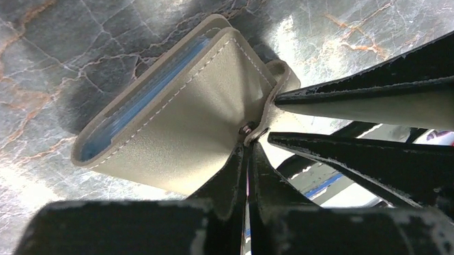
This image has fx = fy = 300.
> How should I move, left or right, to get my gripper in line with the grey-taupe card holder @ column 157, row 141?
To grasp the grey-taupe card holder, the jaws have to slide left.
